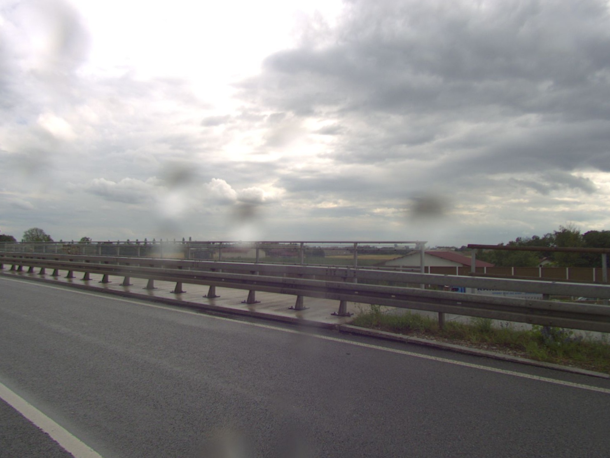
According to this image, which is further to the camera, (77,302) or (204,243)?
(204,243)

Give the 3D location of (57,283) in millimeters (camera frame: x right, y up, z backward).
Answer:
(-8279, -1790, -13211)

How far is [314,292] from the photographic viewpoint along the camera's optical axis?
7.36 metres

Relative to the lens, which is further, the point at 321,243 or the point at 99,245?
the point at 99,245

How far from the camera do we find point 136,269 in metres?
11.1

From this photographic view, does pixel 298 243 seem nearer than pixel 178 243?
Yes

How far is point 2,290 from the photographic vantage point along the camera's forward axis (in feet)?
38.5

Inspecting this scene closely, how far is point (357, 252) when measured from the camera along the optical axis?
35.8ft

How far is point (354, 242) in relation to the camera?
35.9ft

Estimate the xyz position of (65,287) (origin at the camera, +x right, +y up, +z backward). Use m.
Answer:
(-7.65, -1.82, -12.63)

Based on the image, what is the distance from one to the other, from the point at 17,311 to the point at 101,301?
70.0 inches

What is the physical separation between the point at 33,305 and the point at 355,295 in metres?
7.44

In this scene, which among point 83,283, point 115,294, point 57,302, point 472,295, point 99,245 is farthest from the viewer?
point 99,245

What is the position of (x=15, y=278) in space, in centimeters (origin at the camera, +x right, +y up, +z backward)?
(-1159, -191, -1568)

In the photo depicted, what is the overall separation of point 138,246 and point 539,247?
14938 millimetres

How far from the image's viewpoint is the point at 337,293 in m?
7.14

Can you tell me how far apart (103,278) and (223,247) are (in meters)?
4.88

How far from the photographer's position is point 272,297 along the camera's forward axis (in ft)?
31.5

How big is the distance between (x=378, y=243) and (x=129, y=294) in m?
6.55

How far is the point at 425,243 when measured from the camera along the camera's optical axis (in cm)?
984

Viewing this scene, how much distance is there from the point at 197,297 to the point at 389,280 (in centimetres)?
484

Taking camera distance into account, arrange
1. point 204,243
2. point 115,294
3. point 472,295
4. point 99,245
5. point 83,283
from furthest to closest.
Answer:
point 99,245, point 204,243, point 83,283, point 115,294, point 472,295

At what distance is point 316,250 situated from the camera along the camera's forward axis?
38.5 ft
